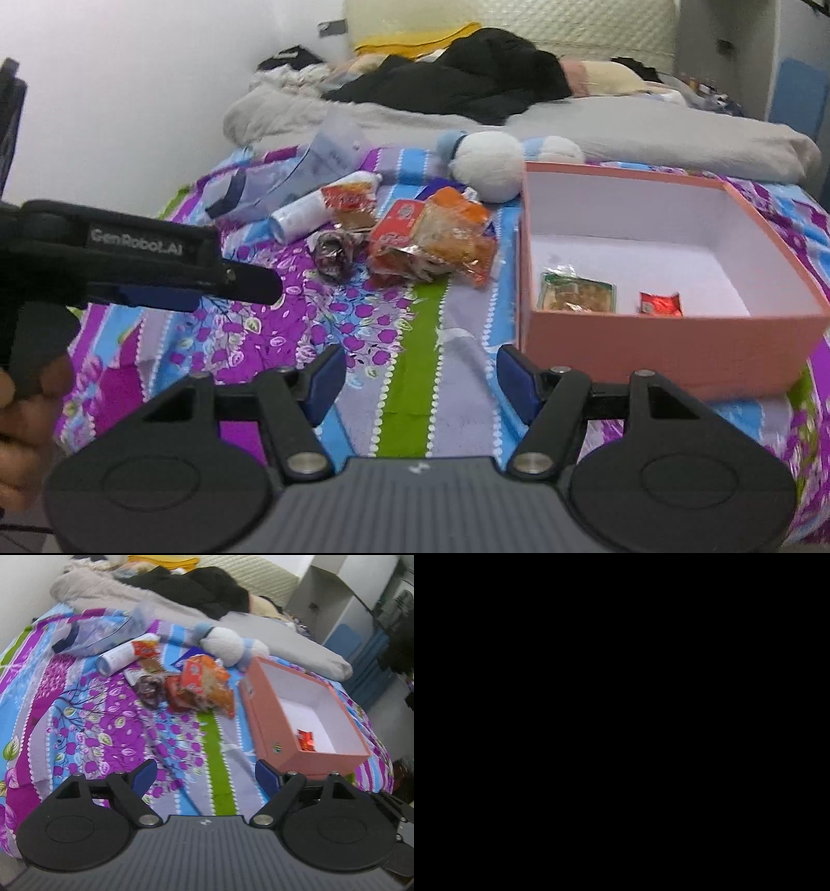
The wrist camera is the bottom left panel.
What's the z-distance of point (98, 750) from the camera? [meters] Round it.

Looks like 0.29 m.

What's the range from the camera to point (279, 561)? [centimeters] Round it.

Approximately 146 cm.

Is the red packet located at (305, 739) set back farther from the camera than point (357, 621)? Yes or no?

no

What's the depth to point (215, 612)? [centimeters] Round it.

It's 78 cm away.

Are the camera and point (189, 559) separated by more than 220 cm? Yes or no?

no

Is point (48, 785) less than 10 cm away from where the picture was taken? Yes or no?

no

